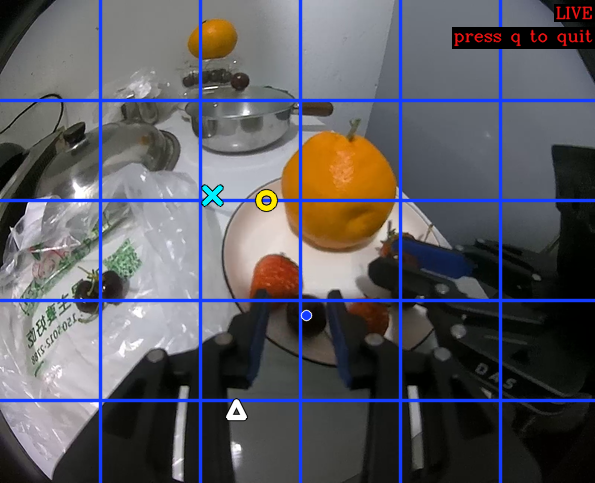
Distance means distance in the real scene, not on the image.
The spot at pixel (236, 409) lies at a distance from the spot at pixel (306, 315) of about 3.2 inches.
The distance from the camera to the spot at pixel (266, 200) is 8.1 inches.
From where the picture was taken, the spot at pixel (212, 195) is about 9.5 inches away.
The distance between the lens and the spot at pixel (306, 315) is 5.2 inches.
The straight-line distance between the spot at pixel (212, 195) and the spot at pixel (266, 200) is 3.0 inches.
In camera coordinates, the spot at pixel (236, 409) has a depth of 4.6 inches.
